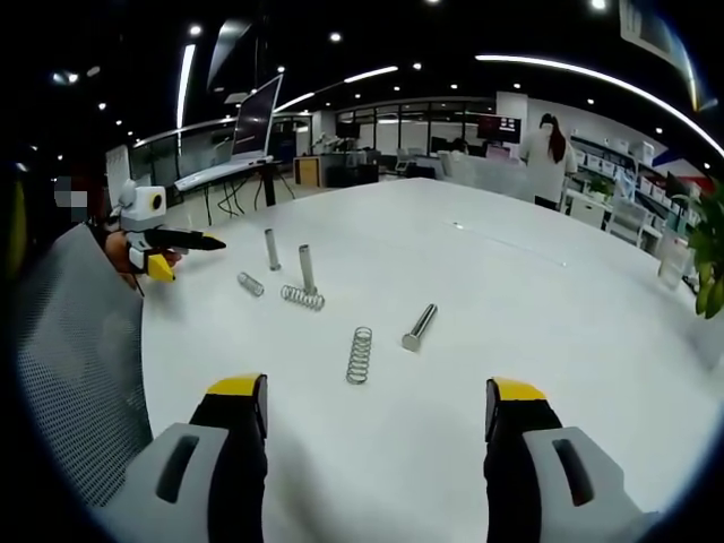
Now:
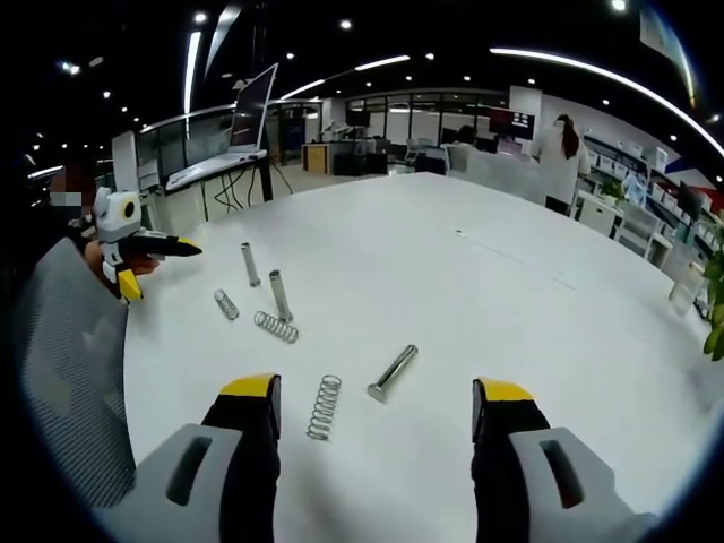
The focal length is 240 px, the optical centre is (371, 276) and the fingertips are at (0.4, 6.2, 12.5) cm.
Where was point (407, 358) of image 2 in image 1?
[430, 314]
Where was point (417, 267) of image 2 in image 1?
[424, 251]
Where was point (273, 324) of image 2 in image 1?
[299, 295]
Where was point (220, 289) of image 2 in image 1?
[242, 272]
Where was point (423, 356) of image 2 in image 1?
[442, 316]
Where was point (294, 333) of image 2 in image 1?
[321, 301]
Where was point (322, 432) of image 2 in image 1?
[360, 378]
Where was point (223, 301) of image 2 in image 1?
[247, 282]
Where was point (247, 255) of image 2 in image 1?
[269, 240]
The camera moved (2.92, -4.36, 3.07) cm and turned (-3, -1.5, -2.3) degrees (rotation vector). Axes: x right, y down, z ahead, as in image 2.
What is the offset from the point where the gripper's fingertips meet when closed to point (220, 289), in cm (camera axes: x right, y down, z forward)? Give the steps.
Same point in image 1: (242, 272)
Lens distortion: too large to triangulate
Estimated depth ≈ 26.6 cm
Right of the camera ≈ -19.6 cm
Down from the camera ≈ 1.6 cm
Offset = (right, down, depth) - fingertips = (-19.6, 1.6, 26.6) - (0.4, 6.2, 12.5) = (-20.0, -4.6, 14.1) cm
Between the fingers? no
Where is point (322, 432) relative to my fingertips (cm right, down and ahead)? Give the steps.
Same point in image 1: (360, 378)
Lens distortion: too large to triangulate
Estimated depth ≈ 14.5 cm
Right of the camera ≈ -3.5 cm
Down from the camera ≈ 11.3 cm
Offset = (right, down, depth) - fingertips = (-3.5, 11.3, 14.5) - (0.4, 6.2, 12.5) = (-3.9, 5.1, 2.0) cm
Between the fingers? no
